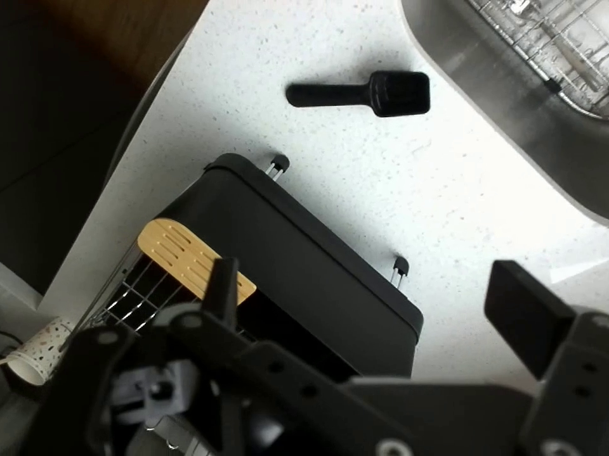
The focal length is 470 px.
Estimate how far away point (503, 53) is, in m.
0.592
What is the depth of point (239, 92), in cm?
52.1
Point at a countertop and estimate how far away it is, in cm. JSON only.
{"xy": [475, 183], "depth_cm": 48.2}
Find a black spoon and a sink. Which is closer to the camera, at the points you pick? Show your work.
Black spoon: at (363, 95), depth ~ 45.0 cm
Sink: at (594, 164), depth ~ 56.2 cm
Depths: 45.0 < 56.2
Closer to the camera: black spoon
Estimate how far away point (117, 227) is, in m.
0.749
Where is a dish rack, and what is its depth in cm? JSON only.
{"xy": [309, 266], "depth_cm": 46.3}
